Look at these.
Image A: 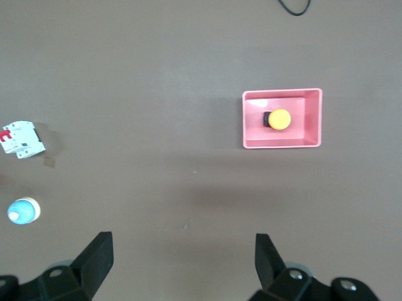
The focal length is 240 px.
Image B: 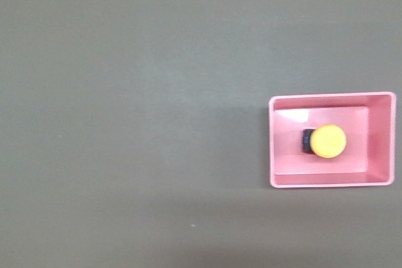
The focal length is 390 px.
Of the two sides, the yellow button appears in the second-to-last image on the right.
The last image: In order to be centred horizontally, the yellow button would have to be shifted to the left.
